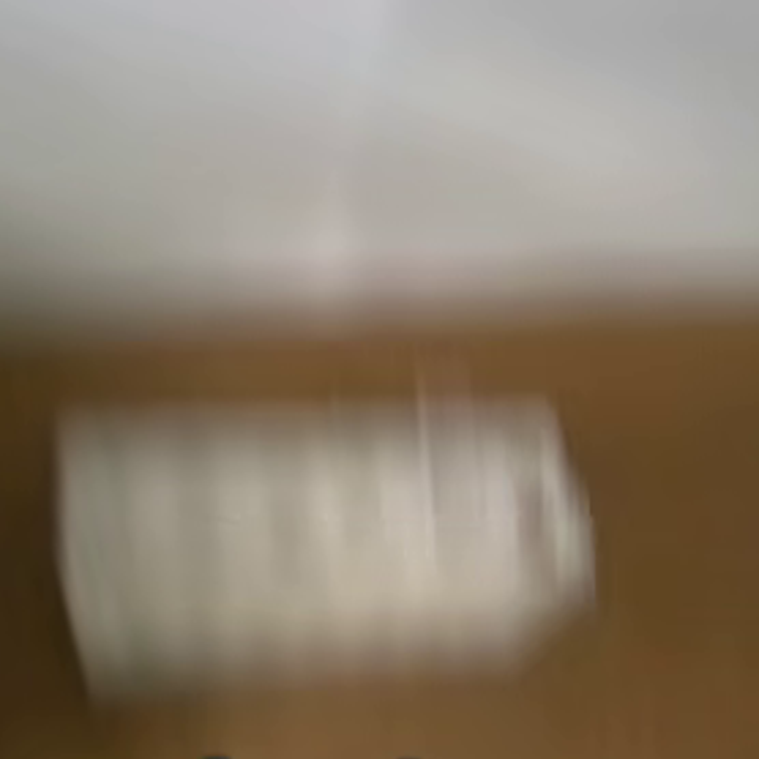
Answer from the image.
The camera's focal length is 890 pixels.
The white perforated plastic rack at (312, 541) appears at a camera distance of 39 centimetres.
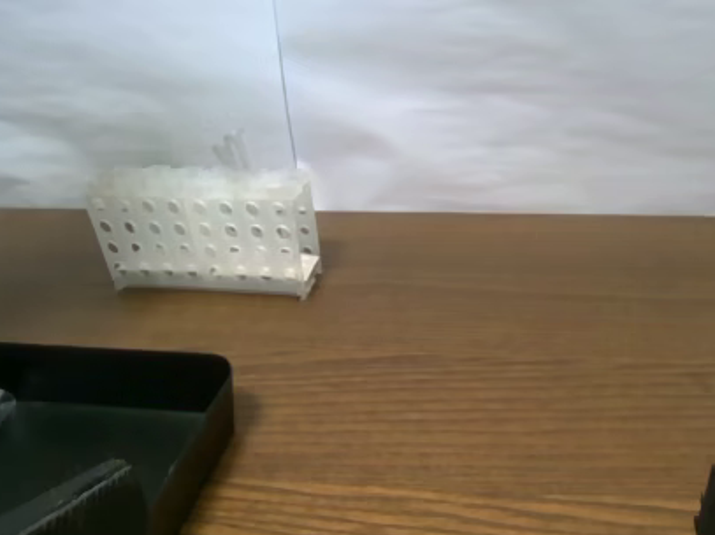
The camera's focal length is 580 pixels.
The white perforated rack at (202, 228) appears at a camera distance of 46 centimetres.
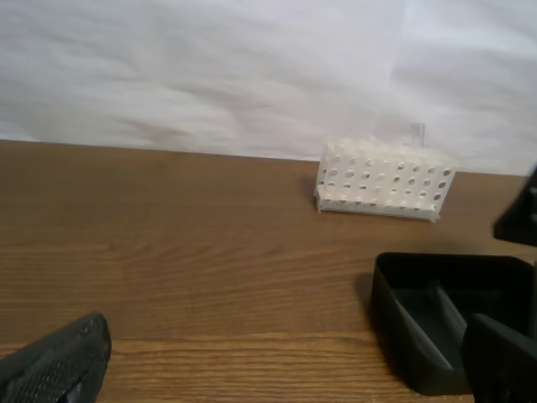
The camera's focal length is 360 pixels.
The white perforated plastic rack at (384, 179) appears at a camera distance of 49 centimetres.
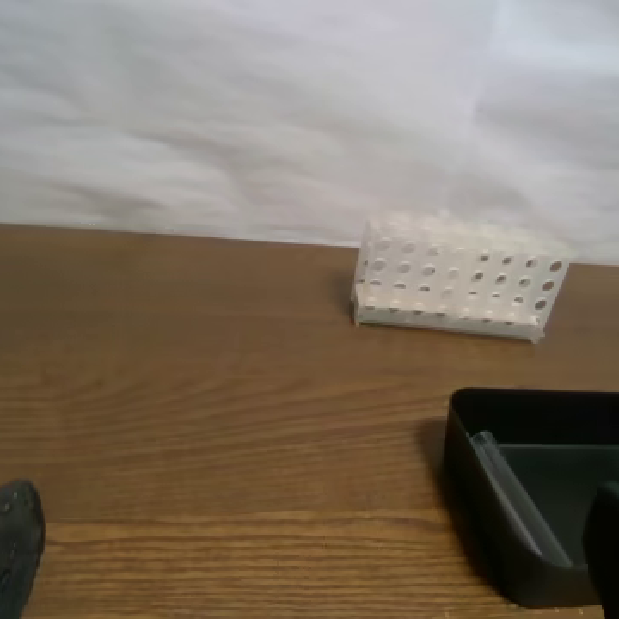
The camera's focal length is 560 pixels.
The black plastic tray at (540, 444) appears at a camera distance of 39 centimetres.
